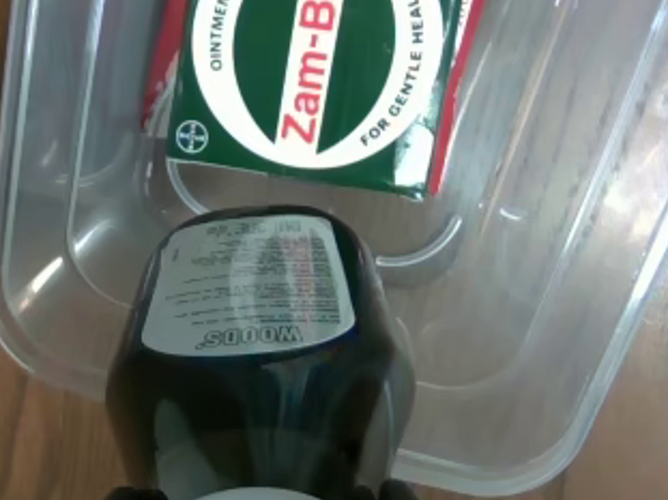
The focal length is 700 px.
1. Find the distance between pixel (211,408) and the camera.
0.093 metres
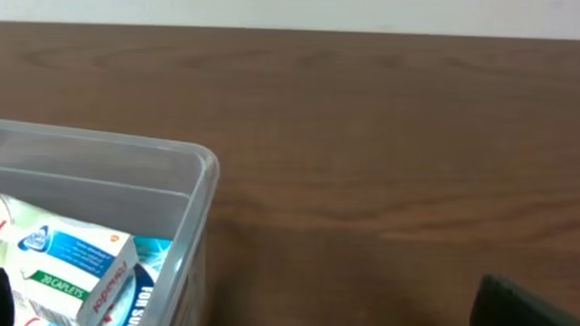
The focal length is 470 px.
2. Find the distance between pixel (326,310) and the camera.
0.283 metres
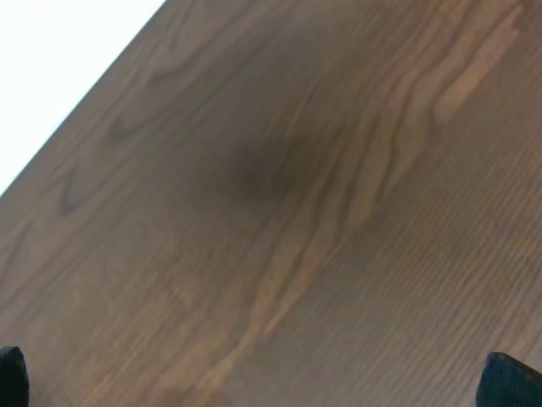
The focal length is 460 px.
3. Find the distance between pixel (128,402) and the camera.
0.382 metres
